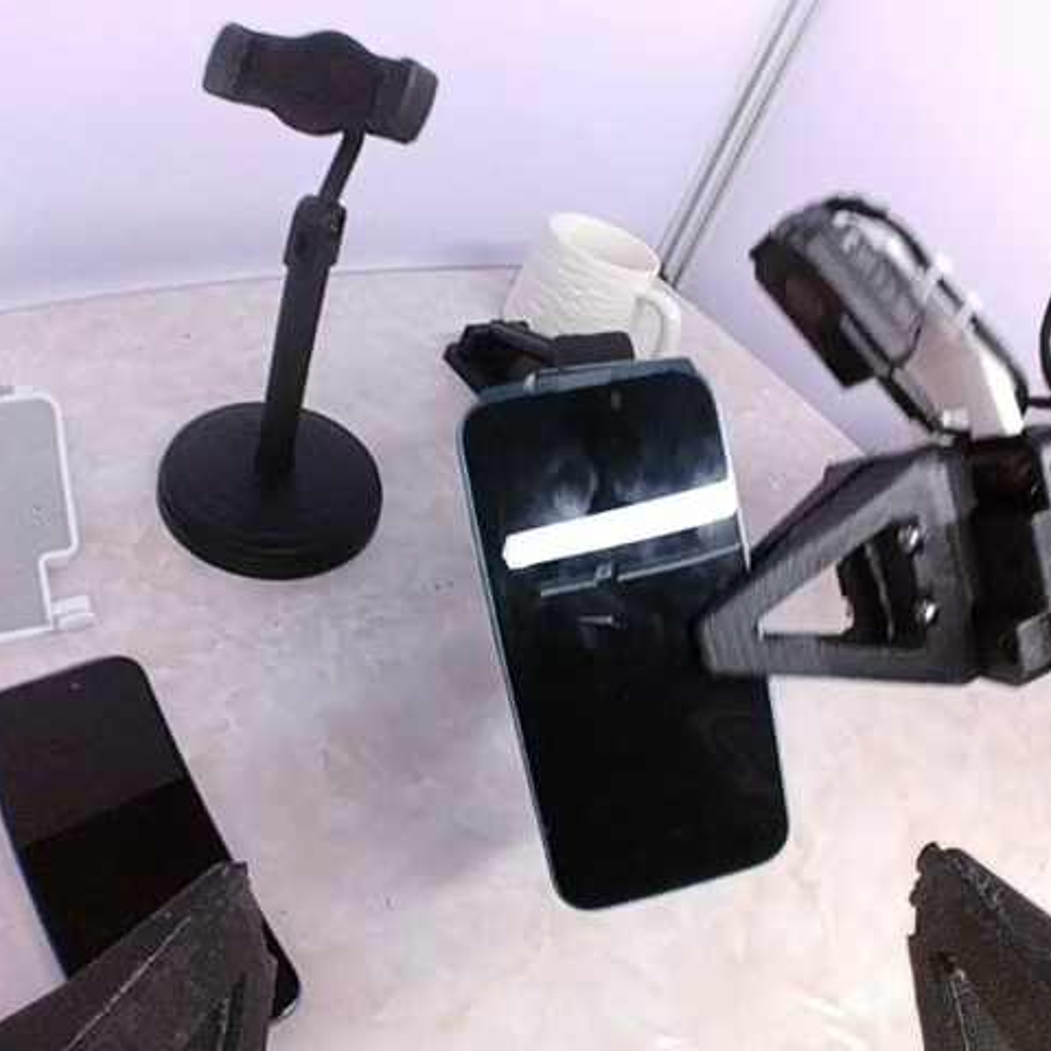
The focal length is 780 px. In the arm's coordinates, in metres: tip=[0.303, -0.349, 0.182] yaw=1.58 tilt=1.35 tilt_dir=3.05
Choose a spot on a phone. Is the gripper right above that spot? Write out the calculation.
Phone: at (618, 636)
Where the gripper would land: below the image
Error right in the image ~ 0.028 m
Error up in the image ~ 0.095 m
Image right, in the arm's axes = (cos(yaw), sin(yaw)) = (cos(1.58), sin(1.58)) = (-0.009, 1.000)
Image up, in the arm's axes = (-sin(yaw), cos(yaw)) = (-1.000, -0.009)
Move = error right * image right + error up * image up = 0.028 * (-0.009, 1.000) + 0.095 * (-1.000, -0.009) = (-0.095, 0.027) m
Target = tip + move = (0.303, -0.349) + (-0.095, 0.027) = (0.208, -0.322) m
Distance to move = sqrt((-0.095)**2 + 0.027**2) = 0.099 m
Lined up (within 0.02 m)? 0.099 >= 0.02, so no
